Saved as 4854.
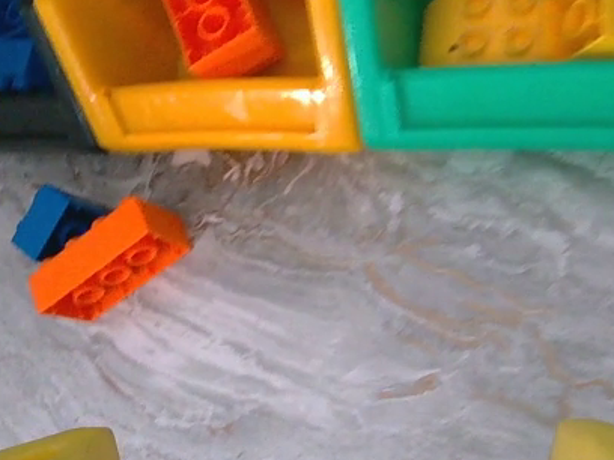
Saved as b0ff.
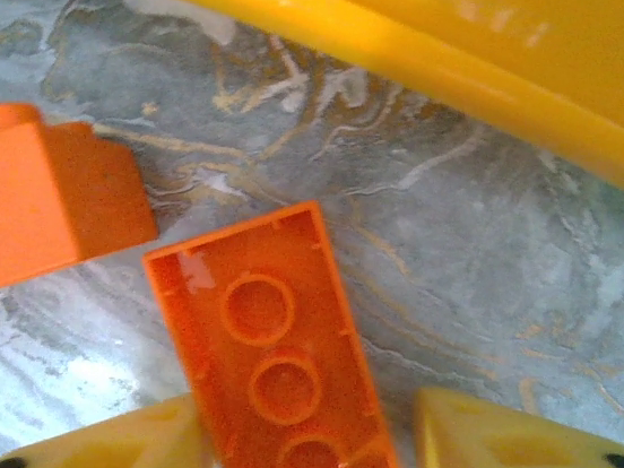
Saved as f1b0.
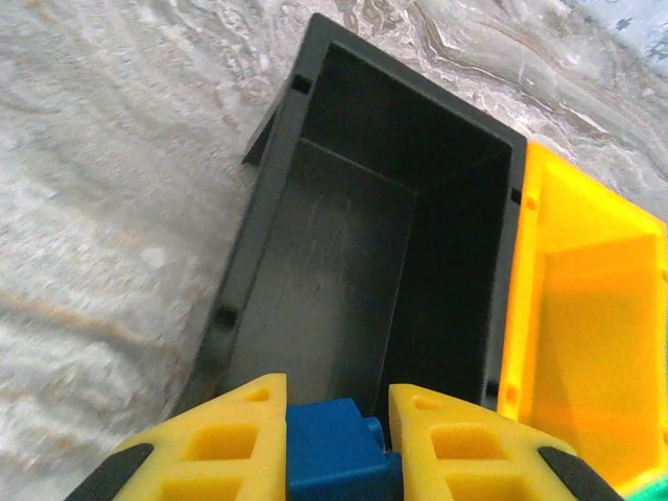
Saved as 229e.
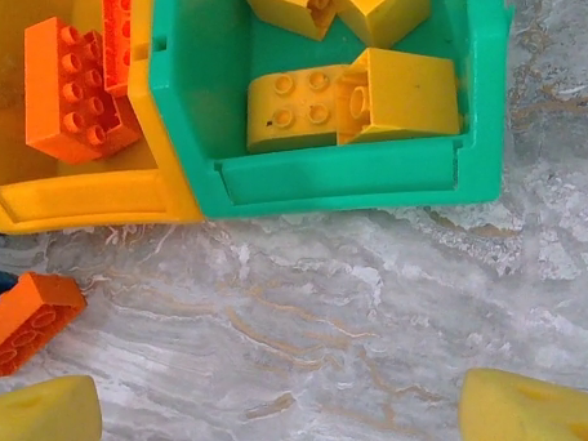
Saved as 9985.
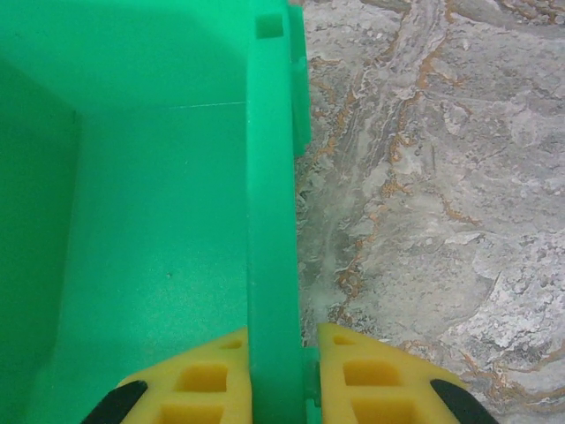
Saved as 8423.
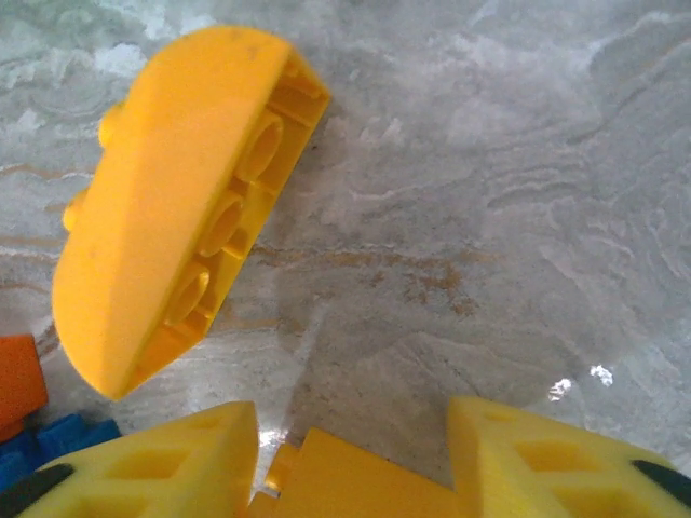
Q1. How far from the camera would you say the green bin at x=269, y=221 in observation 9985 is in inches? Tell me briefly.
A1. Depth: 2.9 inches.

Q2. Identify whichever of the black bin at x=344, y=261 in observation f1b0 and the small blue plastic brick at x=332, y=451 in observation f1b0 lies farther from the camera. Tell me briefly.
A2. The black bin, it's more distant.

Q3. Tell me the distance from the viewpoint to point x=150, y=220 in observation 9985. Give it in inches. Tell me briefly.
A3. Estimated at 6.1 inches.

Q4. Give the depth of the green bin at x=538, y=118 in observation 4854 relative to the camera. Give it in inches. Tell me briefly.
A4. It's 7.2 inches away.

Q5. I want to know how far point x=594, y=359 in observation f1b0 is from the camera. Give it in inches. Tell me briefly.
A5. 9.7 inches from the camera.

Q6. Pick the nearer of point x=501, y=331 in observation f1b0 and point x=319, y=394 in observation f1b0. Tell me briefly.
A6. Closer: point x=319, y=394 in observation f1b0

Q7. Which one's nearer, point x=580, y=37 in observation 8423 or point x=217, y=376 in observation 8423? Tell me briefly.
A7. That's point x=580, y=37 in observation 8423.

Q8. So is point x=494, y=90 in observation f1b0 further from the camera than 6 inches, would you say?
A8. yes

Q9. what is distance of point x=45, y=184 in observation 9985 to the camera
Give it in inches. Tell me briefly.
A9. The depth is 5.7 inches.

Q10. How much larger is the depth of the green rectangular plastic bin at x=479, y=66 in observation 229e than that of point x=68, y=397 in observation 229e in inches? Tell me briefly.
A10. By about 2.9 inches.

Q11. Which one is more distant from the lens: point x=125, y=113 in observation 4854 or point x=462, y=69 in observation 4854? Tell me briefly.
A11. Point x=125, y=113 in observation 4854 lies farther out.

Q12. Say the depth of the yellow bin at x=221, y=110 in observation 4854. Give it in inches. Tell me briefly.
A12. The yellow bin at x=221, y=110 in observation 4854 sits about 9.0 inches away.

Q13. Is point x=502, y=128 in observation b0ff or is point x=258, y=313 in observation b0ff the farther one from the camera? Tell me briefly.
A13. It would be point x=258, y=313 in observation b0ff.

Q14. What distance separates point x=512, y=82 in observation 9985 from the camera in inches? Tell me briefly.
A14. About 5.9 inches.

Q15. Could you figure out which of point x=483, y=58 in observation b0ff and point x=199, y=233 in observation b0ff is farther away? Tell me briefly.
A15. My answer is point x=199, y=233 in observation b0ff.

